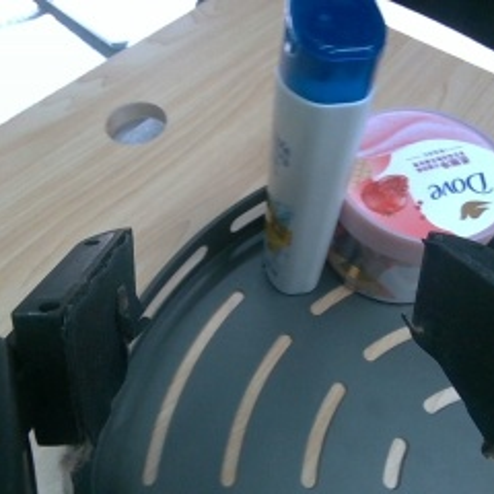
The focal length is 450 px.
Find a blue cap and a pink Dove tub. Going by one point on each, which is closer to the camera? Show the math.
Blue cap: at (332, 54), depth ≈ 14.2 cm
Pink Dove tub: at (429, 202), depth ≈ 22.6 cm
Depths: 14.2 < 22.6
Answer: blue cap
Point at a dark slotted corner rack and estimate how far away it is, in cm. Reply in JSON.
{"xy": [264, 402], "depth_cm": 24.3}
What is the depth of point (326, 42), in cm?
14.2
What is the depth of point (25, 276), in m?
0.291
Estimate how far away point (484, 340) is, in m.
0.078
